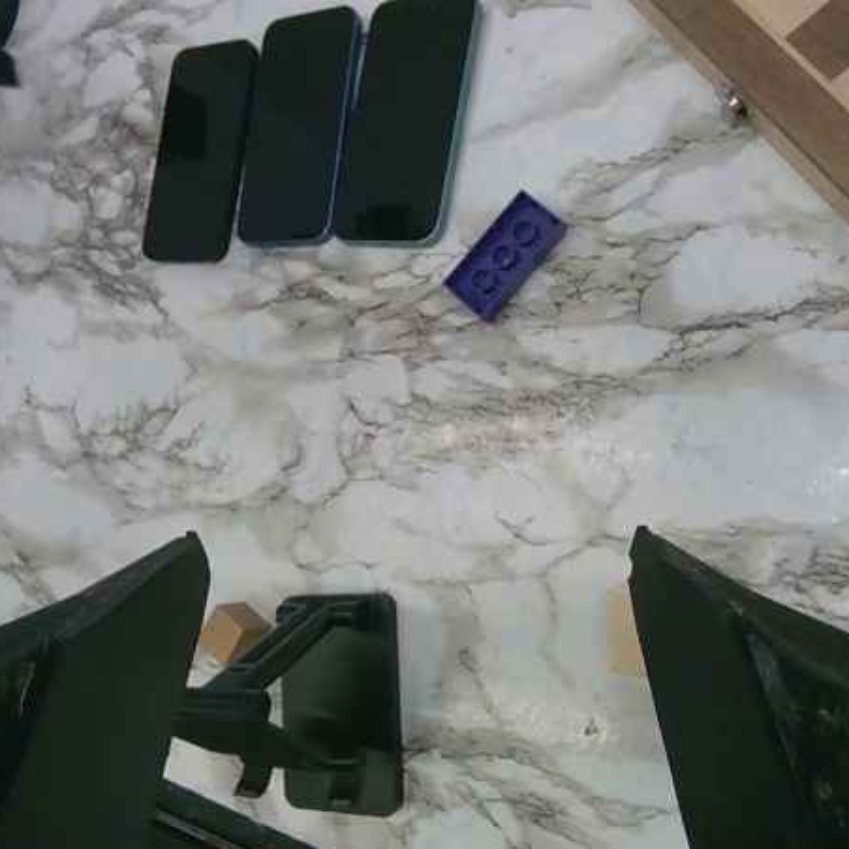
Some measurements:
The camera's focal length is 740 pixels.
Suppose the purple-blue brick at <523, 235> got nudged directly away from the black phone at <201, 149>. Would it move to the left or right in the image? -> right
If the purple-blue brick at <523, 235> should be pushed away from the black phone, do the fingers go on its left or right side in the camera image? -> left
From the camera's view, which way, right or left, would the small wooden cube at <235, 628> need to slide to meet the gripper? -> right
